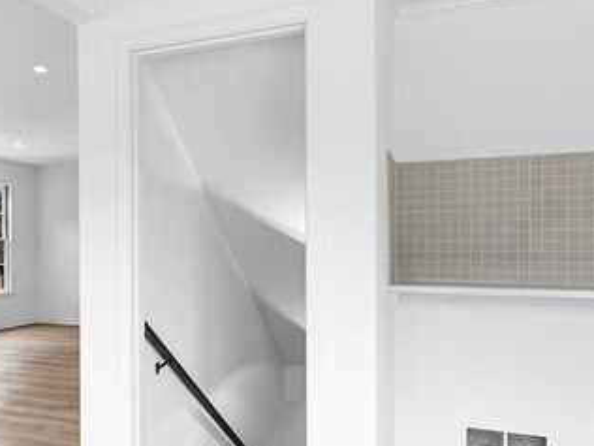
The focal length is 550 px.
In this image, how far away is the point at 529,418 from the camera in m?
2.91

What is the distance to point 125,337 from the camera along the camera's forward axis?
236 cm

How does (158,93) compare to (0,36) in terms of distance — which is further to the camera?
(0,36)

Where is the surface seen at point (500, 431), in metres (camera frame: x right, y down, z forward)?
(1.02, 1.07, 2.94)

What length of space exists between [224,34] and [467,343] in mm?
1966

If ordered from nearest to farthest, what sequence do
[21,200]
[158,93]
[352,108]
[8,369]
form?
[352,108]
[158,93]
[8,369]
[21,200]

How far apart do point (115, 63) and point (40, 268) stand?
24.5 feet

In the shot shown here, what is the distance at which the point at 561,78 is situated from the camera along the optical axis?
2.98 metres

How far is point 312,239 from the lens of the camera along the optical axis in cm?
215

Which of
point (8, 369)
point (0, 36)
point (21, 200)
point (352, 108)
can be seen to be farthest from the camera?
point (21, 200)

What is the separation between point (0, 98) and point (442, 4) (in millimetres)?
3922

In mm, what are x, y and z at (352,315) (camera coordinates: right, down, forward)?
(195, 350, 2107)

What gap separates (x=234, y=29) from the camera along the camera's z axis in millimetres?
2294

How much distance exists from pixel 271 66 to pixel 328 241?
1.13 metres

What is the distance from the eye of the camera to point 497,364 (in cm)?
297

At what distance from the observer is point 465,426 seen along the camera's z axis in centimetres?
299

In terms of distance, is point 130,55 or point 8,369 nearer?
point 130,55

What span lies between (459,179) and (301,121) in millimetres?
884

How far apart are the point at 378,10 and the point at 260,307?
2.95 metres

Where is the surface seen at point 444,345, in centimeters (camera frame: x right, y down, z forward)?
(76, 66, 305)

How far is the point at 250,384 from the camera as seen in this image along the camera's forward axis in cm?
469

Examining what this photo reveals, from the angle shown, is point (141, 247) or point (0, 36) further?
point (0, 36)

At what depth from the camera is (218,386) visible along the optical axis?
3.91 meters
